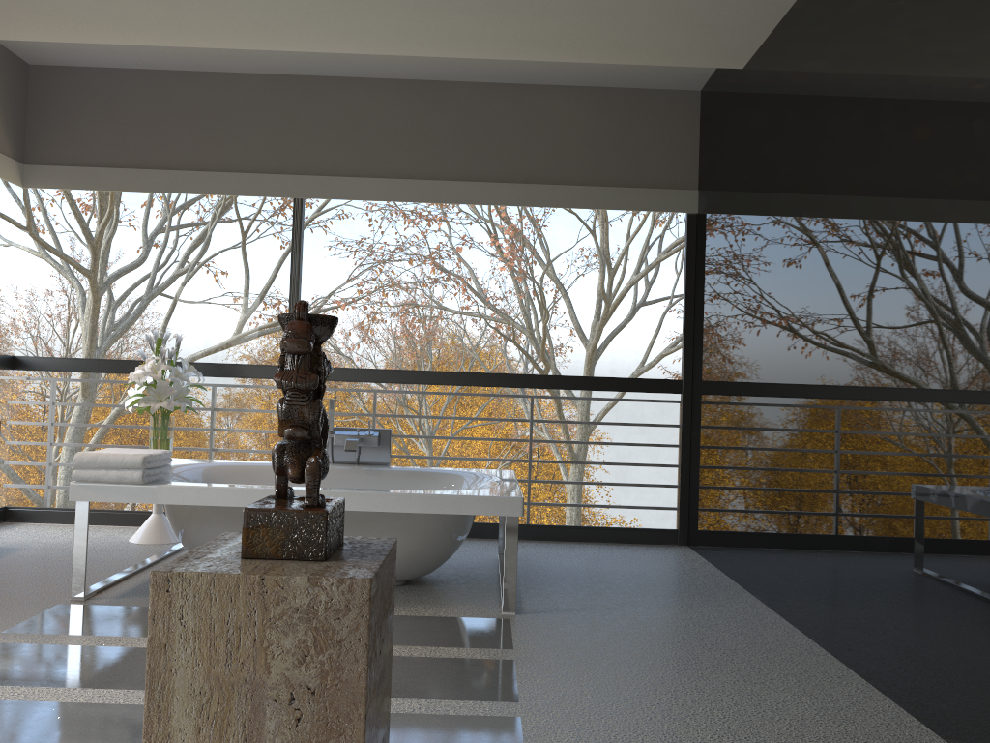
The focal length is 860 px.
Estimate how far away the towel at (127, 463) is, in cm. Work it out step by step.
Opposite edges: (72, 465), (171, 465)
Physical span ≈ 43.7 cm
Span in the image = 171 - 72 = 99 px
Distance from the camera = focal length * physical span / span in the image = 860 * 43.7 / 99 = 379.6 cm
